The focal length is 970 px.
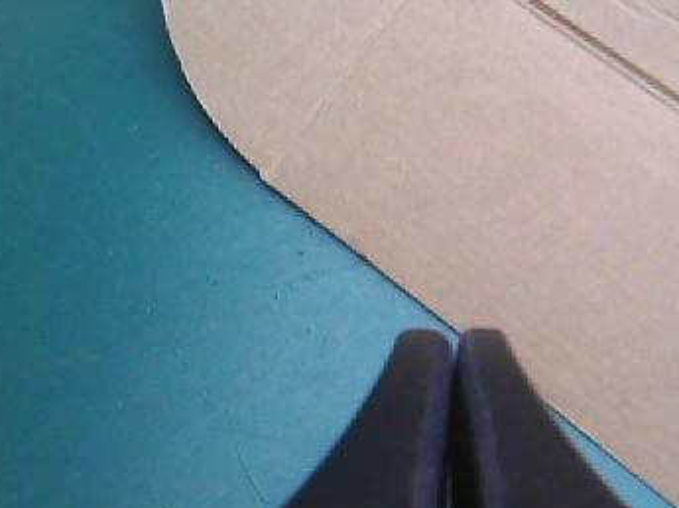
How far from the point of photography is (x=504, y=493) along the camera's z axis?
0.275ft

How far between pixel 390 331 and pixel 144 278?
78 millimetres

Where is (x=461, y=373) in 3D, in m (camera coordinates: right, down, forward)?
(0.013, 0.013, 0.106)

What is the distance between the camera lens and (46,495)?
29.8 cm

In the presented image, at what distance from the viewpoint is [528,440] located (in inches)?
3.64

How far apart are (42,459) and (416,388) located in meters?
0.223

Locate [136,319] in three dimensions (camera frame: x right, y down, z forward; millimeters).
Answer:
(-61, 19, 309)

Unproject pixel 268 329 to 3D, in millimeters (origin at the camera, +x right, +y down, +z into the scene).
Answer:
(-21, 23, 305)

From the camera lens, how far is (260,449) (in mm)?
297

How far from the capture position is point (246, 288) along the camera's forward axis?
309 mm

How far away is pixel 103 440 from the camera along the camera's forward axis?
0.987ft

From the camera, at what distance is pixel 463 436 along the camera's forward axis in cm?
9.9

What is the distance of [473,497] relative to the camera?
0.091 m

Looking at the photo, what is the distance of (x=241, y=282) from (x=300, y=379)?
0.035m

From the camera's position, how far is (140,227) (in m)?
0.317
